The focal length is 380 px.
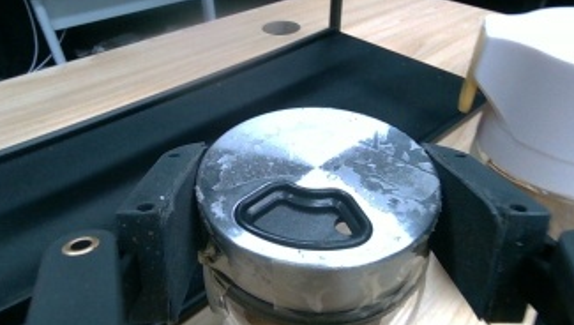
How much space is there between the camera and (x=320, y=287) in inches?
2.76

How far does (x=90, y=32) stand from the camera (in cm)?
171.2

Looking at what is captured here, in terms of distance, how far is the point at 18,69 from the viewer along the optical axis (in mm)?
1622

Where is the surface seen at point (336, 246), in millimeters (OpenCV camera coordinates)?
(9, 15, 70)

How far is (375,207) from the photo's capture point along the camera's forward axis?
7.7 centimetres

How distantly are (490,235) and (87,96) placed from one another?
30.3 centimetres

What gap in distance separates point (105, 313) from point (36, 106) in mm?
293

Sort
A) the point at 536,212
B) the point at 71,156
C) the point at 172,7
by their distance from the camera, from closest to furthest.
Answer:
the point at 536,212, the point at 71,156, the point at 172,7

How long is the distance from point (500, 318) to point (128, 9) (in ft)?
6.156

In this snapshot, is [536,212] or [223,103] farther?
[223,103]

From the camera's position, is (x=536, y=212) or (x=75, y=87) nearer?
(x=536, y=212)

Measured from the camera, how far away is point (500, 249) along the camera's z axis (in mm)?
70

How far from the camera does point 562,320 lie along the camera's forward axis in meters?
0.063

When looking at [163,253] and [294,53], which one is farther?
[294,53]

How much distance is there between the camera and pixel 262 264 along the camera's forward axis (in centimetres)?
7.0

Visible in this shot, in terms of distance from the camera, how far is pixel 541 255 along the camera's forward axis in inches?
2.77

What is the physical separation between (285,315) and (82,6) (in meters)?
1.818

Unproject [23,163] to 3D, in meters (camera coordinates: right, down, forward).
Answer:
(-0.162, 0.001, 0.229)

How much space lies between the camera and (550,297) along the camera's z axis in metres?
0.066

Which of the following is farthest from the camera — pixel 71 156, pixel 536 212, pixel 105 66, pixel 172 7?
pixel 172 7

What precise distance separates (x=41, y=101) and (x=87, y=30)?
5.502 ft

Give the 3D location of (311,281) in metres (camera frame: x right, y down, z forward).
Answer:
(0.004, 0.021, 0.069)
